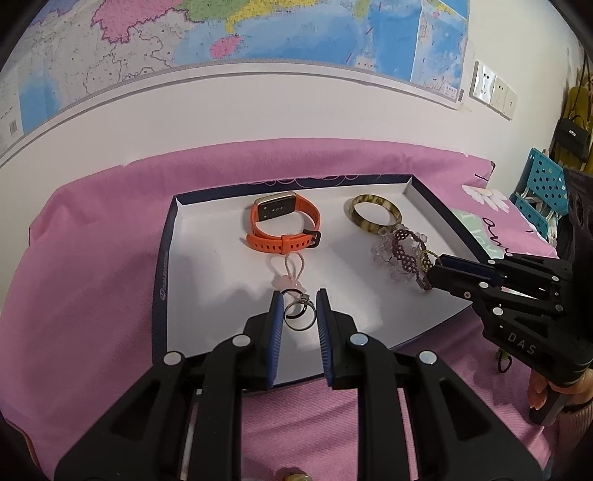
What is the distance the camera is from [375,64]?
0.241 meters

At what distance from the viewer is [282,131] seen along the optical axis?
288 mm

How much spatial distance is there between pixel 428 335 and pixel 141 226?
300 millimetres

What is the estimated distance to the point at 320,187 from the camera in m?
0.252

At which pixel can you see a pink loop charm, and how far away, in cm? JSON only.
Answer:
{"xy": [291, 272], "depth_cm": 18.6}

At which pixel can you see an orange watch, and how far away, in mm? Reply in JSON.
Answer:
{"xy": [284, 222], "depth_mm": 227}

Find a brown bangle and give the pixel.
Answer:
(375,214)

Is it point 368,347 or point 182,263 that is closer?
point 368,347

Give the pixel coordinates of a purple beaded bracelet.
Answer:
[406,255]

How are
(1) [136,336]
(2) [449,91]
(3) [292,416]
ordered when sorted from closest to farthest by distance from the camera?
(3) [292,416] → (1) [136,336] → (2) [449,91]

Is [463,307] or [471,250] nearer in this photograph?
[463,307]

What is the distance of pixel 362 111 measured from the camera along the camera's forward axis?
0.968ft

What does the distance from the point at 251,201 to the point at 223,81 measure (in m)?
0.159

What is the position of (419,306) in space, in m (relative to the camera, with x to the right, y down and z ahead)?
(0.104, 0.058, 0.170)

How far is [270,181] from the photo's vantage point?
23.0 cm

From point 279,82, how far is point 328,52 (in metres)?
0.079

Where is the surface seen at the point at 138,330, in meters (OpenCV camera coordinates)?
(-0.122, 0.070, 0.133)

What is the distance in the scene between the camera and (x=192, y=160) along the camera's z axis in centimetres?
25.8

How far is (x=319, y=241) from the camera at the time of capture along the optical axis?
0.206 m

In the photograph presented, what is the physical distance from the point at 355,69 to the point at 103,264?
0.389 metres

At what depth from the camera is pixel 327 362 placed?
2.87 inches

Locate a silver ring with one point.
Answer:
[299, 315]
